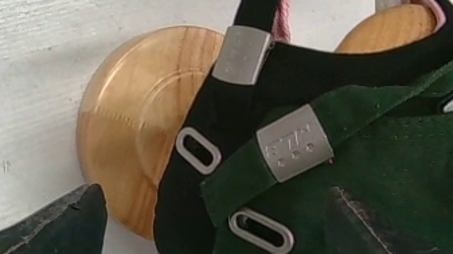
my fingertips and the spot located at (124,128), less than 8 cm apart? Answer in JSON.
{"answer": false}
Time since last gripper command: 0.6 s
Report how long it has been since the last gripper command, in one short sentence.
It has been 0.6 s since the last gripper command.
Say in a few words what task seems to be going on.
Handling a dark green strapped item
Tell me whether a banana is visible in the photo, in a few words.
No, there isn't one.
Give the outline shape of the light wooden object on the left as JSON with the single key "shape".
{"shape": "round"}
